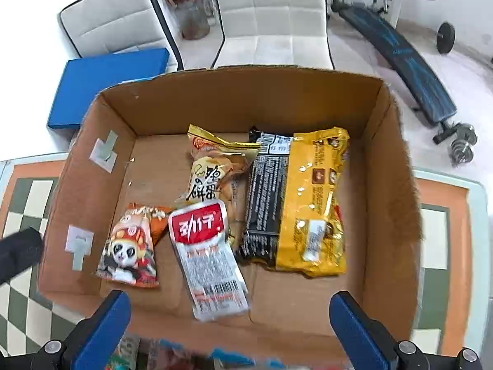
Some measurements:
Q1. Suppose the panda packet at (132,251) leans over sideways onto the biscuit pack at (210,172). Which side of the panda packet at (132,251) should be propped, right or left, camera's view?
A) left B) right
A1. B)

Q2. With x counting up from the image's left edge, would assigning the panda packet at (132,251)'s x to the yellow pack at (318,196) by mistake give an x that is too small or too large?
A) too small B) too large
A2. A)

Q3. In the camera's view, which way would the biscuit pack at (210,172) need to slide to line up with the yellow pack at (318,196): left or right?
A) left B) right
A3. B)

